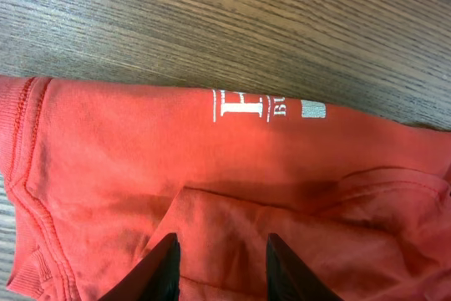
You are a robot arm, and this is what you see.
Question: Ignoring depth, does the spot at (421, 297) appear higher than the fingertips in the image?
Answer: No.

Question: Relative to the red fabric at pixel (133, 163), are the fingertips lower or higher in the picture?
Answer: In the picture, the fingertips appear lower than the red fabric at pixel (133, 163).

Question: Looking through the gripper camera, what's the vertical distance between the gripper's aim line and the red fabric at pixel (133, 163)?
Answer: Roughly 0.4 cm up.

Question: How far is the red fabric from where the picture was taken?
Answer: I'd estimate 14.3 cm.

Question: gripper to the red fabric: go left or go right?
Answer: Should be left.

